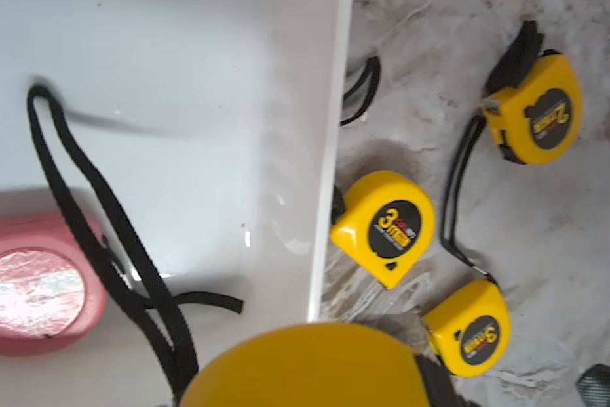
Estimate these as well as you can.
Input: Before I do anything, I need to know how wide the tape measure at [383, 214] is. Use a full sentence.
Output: Edge to edge, the tape measure at [383, 214] spans 2.3 inches.
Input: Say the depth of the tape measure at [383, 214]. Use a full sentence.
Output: Looking through the camera, the tape measure at [383, 214] is about 9.6 inches away.
